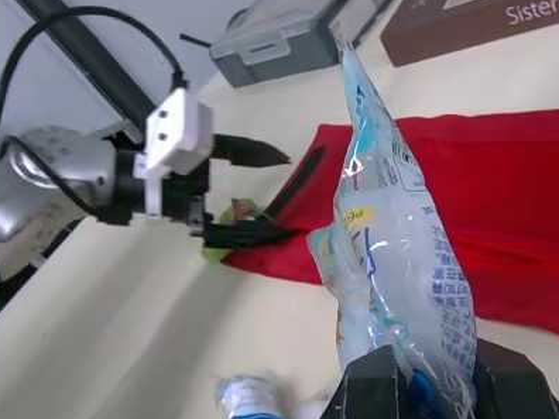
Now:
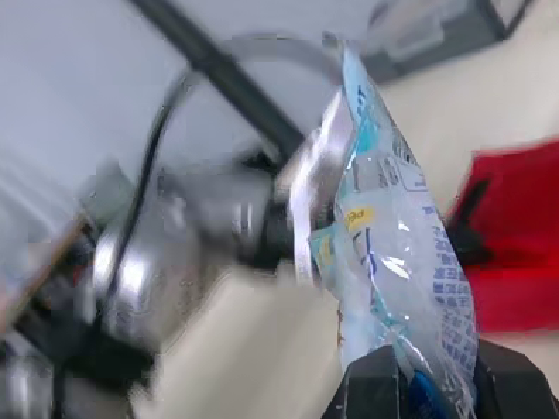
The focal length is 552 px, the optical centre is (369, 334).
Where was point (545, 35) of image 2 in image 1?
[367, 69]
